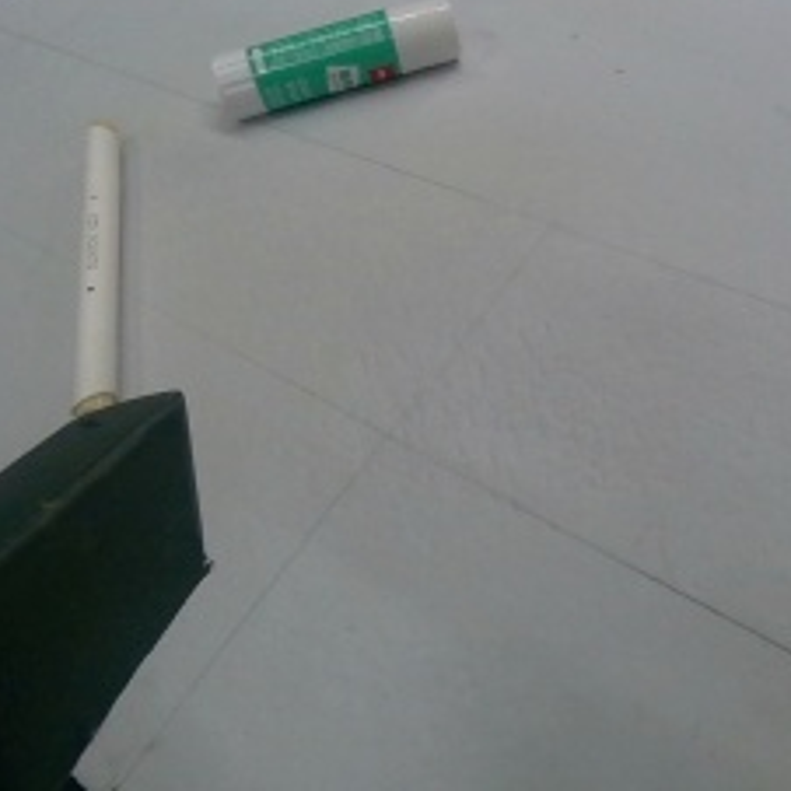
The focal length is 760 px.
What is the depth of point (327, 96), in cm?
31.3
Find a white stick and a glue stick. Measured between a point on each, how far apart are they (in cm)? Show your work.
White stick: at (103, 176), depth ~ 28.5 cm
Glue stick: at (351, 54), depth ~ 29.5 cm
Gap in the image plane ~ 10.5 cm
Depth gap = 29.5 - 28.5 = 1.0 cm
Straight-line distance = sqrt(gap in the image plane**2 + depth gap**2) = sqrt(10.5**2 + 1.0**2) = 10.5 cm
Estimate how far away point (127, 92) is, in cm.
33.5
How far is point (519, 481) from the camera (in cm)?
20.2
